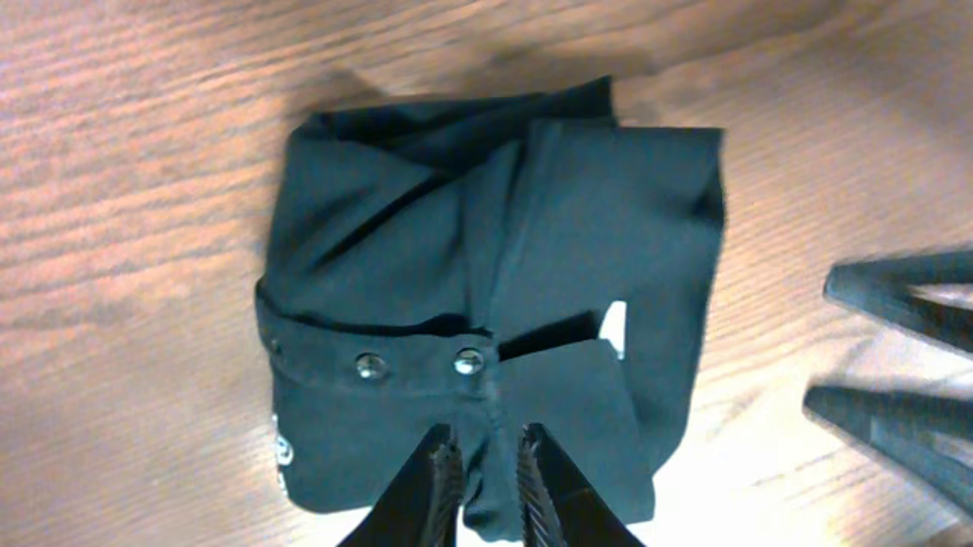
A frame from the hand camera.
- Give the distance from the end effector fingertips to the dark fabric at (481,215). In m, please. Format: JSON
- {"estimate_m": 0.110}
